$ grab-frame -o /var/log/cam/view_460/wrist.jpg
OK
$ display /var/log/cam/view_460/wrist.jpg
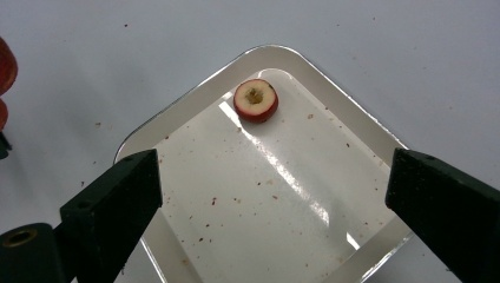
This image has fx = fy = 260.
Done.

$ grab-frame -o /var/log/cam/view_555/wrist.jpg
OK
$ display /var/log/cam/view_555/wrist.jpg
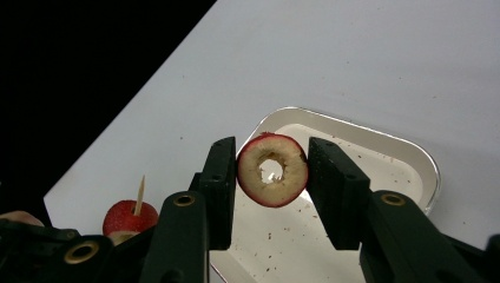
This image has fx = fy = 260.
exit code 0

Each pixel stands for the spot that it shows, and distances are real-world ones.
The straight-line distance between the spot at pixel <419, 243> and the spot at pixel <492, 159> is 16 centimetres.
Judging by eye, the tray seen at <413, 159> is 17 centimetres from the camera.
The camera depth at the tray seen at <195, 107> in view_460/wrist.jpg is 19 centimetres.
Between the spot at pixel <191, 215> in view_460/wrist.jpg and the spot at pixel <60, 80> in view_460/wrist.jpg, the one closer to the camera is the spot at pixel <191, 215> in view_460/wrist.jpg.
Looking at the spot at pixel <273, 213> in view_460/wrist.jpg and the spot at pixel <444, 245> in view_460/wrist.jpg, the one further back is the spot at pixel <273, 213> in view_460/wrist.jpg.
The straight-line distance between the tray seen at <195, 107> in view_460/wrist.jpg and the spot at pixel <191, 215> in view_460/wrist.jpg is 8 centimetres.
